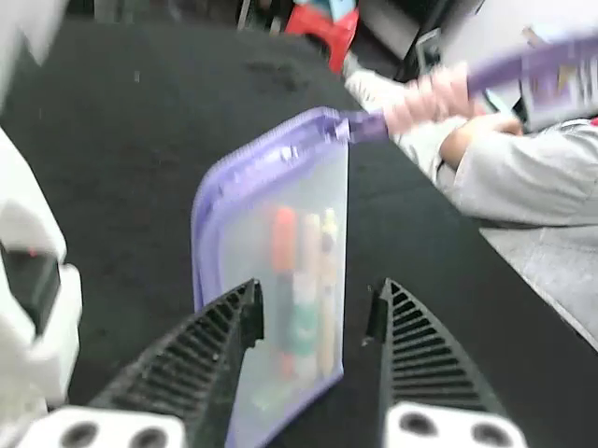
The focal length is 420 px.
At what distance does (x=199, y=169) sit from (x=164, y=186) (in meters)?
0.047

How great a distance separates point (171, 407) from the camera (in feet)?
0.283

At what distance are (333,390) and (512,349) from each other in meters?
0.204

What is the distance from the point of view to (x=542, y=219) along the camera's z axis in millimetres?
614

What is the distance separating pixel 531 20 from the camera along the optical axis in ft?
7.150

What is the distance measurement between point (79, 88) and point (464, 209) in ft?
1.897

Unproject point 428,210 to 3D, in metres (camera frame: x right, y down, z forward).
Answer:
(0.171, -0.011, 0.537)

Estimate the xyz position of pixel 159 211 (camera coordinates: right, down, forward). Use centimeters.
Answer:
(-13.1, -0.8, 41.5)

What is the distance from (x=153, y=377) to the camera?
93mm

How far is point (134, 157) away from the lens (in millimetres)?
455

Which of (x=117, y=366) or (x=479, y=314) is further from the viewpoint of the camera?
(x=479, y=314)

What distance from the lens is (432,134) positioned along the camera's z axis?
89.0cm

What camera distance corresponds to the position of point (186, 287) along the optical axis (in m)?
0.367

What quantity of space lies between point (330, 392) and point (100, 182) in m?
0.291

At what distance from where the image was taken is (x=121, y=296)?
345 millimetres

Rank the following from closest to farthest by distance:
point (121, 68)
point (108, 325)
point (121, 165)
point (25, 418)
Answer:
point (25, 418) < point (108, 325) < point (121, 165) < point (121, 68)

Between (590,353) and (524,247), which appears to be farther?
(524,247)

